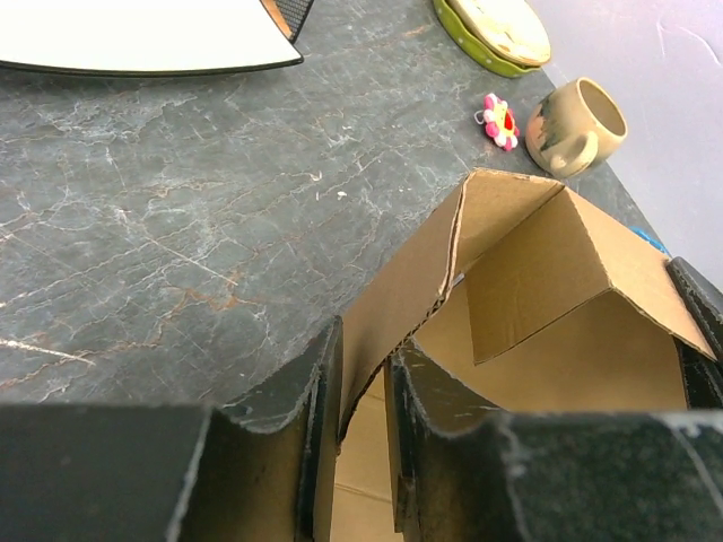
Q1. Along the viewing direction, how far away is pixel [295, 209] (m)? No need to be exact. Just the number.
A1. 0.33

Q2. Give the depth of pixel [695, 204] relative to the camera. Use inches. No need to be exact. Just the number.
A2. 25

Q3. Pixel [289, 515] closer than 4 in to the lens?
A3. Yes

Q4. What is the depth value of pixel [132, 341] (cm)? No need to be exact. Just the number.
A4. 23

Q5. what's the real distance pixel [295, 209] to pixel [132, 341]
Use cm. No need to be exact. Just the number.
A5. 14

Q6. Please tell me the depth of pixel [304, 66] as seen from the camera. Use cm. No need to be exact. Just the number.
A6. 40

